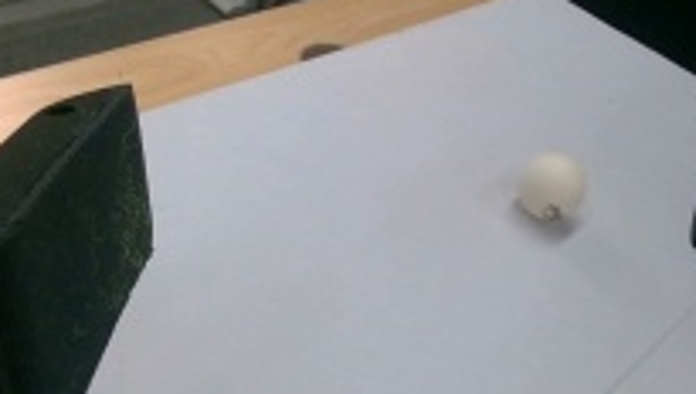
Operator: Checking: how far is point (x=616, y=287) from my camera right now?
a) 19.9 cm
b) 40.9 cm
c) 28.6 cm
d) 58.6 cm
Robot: b
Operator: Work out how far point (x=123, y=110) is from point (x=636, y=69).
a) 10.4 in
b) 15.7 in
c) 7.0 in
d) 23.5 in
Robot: d
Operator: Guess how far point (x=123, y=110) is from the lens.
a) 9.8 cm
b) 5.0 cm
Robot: a
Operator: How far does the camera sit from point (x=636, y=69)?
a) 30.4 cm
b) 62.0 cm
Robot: b
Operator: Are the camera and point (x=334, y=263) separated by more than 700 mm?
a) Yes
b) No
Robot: b
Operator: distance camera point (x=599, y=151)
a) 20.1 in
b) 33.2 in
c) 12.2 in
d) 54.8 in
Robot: a
